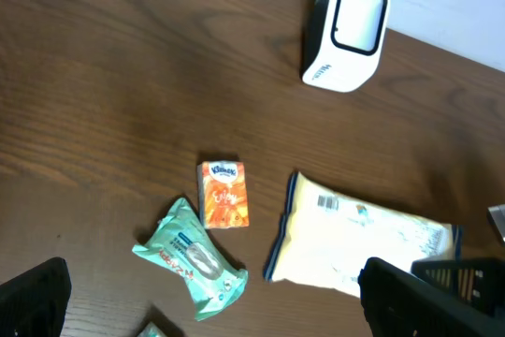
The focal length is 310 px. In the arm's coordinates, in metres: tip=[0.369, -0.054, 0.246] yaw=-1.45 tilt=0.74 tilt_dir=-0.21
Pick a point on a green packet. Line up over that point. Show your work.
Green packet: pixel (179, 248)
Going straight down, the gripper lands at: (145, 251)
Error right in the image ≈ 0.032 m
Error up in the image ≈ 0.003 m
Image right, in the arm's axes = (cos(yaw), sin(yaw)) = (cos(-1.45), sin(-1.45)) = (0.121, -0.993)
Image up, in the arm's axes = (-sin(yaw), cos(yaw)) = (0.993, 0.121)
Move = error right · image right + error up · image up = 0.032 · (0.121, -0.993) + 0.003 · (0.993, 0.121) = (0.007, -0.031) m
New position = tip + move = (0.369, -0.054) + (0.007, -0.031) = (0.376, -0.085) m
Distance to move = √(0.007² + (-0.031)²) = 0.032 m
Lined up before the move (within 0.02 m)? 0.032 ≥ 0.02, so no
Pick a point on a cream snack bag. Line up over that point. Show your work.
Cream snack bag: pixel (339, 230)
Going straight down, the gripper lands at: (145, 251)
Error right in the image ≈ 0.237 m
Error up in the image ≈ 0.025 m
Image right, in the arm's axes = (cos(yaw), sin(yaw)) = (cos(-1.45), sin(-1.45)) = (0.121, -0.993)
Image up, in the arm's axes = (-sin(yaw), cos(yaw)) = (0.993, 0.121)
Move = error right · image right + error up · image up = 0.237 · (0.121, -0.993) + 0.025 · (0.993, 0.121) = (0.054, -0.232) m
New position = tip + move = (0.369, -0.054) + (0.054, -0.232) = (0.423, -0.286) m
Distance to move = √(0.054² + (-0.232)²) = 0.238 m
Lined up before the move (within 0.02 m)? 0.238 ≥ 0.02, so no
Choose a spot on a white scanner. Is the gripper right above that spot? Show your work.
White scanner: pixel (343, 34)
Going straight down, the gripper lands at: (145, 251)
Error right in the image ≈ 0.225 m
Error up in the image ≈ 0.267 m
Image right, in the arm's axes = (cos(yaw), sin(yaw)) = (cos(-1.45), sin(-1.45)) = (0.121, -0.993)
Image up, in the arm's axes = (-sin(yaw), cos(yaw)) = (0.993, 0.121)
Move = error right · image right + error up · image up = 0.225 · (0.121, -0.993) + 0.267 · (0.993, 0.121) = (0.292, -0.191) m
New position = tip + move = (0.369, -0.054) + (0.292, -0.191) = (0.661, -0.245) m
Distance to move = √(0.292² + (-0.191)²) = 0.349 m
Lined up (within 0.02 m)? 0.349 ≥ 0.02, so no
